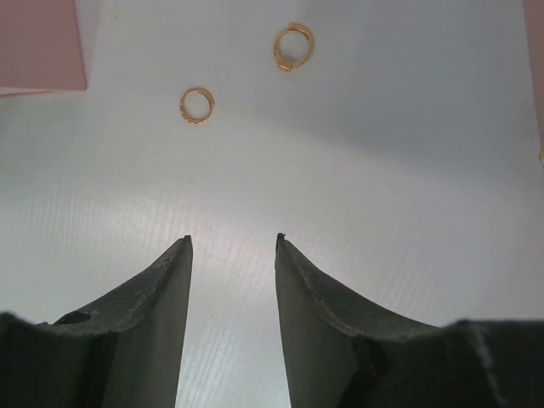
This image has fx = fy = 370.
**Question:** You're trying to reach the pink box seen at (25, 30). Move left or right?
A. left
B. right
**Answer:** A

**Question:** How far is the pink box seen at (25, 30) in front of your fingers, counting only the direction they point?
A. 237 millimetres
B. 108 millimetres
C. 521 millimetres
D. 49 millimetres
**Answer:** B

